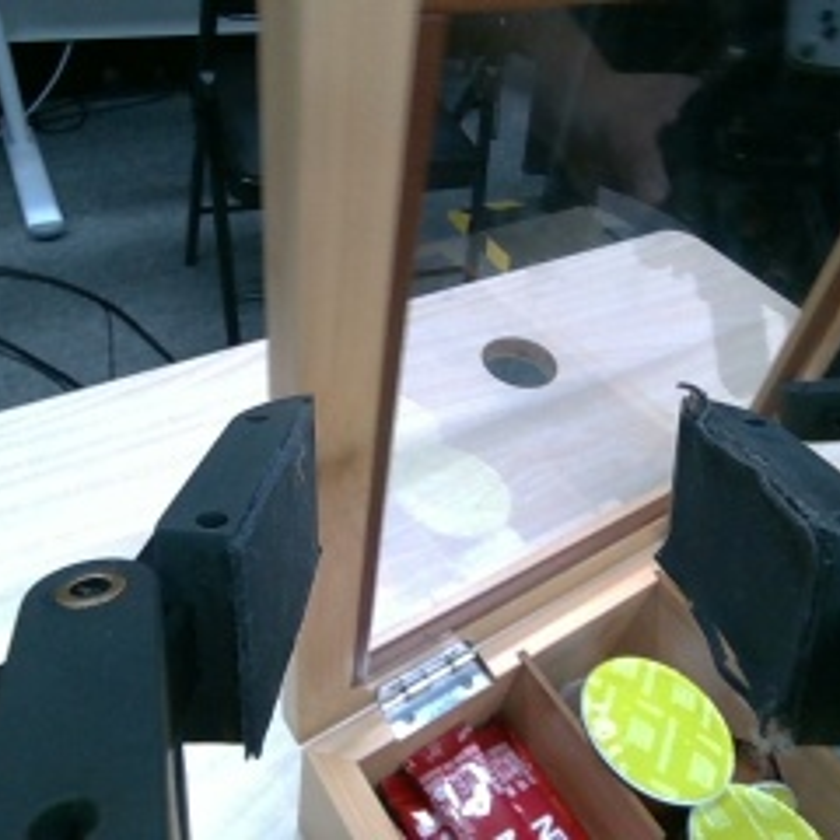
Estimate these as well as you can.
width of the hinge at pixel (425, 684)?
About 2 centimetres.
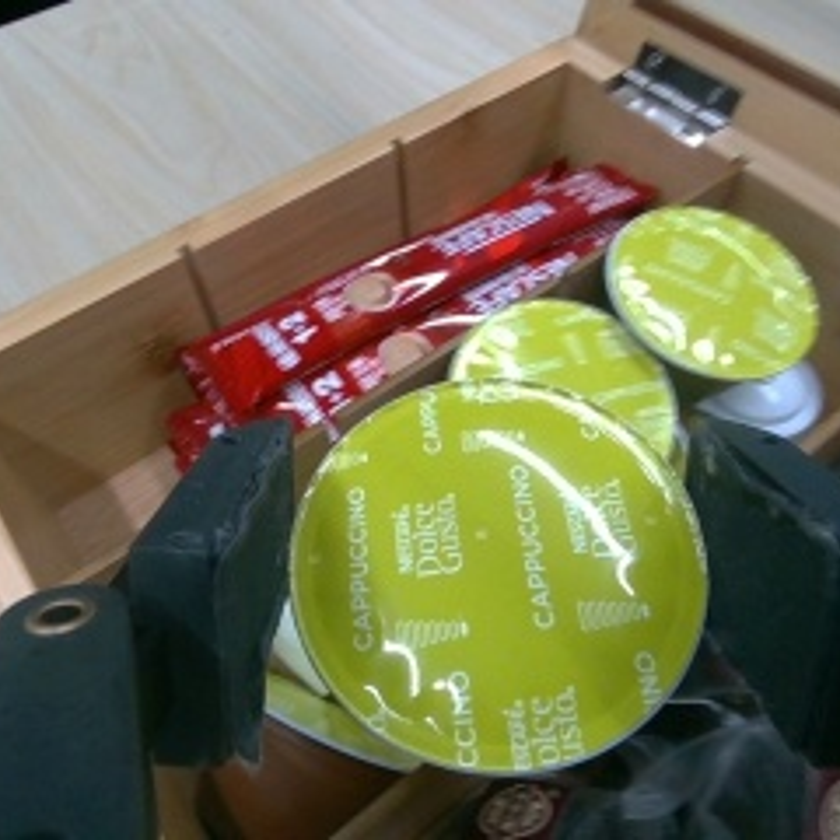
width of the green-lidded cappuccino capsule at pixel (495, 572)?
About 4 centimetres.
